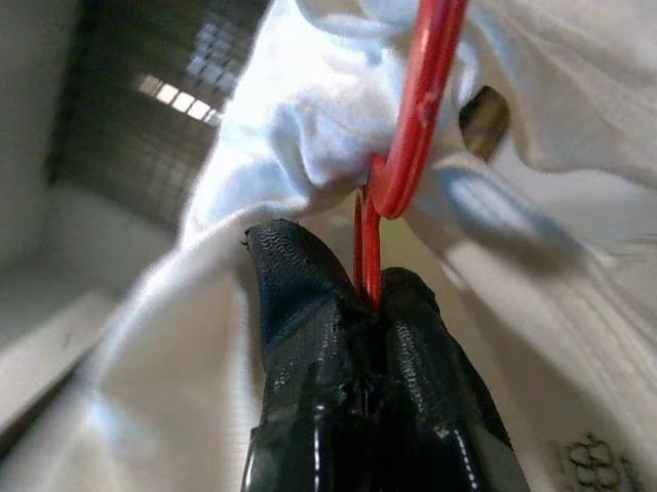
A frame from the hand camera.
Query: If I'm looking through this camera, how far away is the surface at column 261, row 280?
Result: About 8.1 centimetres
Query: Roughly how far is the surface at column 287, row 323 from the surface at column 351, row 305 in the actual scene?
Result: About 1.1 centimetres
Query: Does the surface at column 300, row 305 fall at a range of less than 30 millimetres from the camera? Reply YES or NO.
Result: NO
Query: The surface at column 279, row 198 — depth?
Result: About 10.7 centimetres
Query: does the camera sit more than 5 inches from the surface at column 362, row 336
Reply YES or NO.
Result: NO
